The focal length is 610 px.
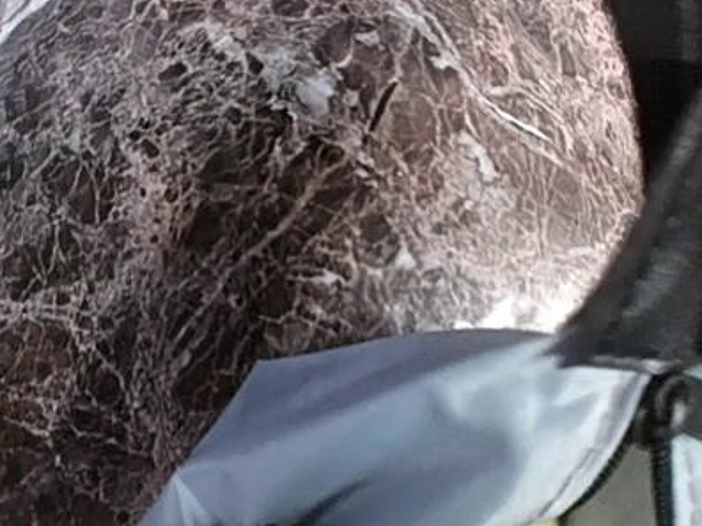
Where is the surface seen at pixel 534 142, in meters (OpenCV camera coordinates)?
(0.055, -0.036, 0.173)

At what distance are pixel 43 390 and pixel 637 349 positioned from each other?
13.4 cm

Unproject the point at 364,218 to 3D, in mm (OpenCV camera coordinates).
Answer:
(3, -12, 160)

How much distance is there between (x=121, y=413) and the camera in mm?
141

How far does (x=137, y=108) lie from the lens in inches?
5.98

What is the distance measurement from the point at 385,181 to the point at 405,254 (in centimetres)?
2.0

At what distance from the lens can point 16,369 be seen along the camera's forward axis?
0.448ft

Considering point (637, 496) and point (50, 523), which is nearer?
point (637, 496)

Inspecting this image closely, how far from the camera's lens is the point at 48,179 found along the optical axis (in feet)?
0.475

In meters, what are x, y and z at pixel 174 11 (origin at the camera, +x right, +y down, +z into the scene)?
(-0.050, -0.071, 0.158)

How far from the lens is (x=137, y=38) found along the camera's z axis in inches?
6.08

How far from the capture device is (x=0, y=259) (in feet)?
0.458

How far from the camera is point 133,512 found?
13.7 cm

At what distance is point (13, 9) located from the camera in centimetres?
14.8

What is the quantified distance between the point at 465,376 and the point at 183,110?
0.116 metres

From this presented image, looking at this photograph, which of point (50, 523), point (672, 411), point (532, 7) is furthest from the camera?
point (532, 7)

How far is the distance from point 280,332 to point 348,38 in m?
0.085

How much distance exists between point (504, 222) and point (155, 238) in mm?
95

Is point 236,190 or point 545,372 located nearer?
point 545,372

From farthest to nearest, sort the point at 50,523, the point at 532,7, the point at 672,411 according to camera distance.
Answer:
the point at 532,7, the point at 50,523, the point at 672,411

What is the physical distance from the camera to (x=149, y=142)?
15.1cm

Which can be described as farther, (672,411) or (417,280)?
(417,280)

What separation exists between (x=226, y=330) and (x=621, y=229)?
120 millimetres
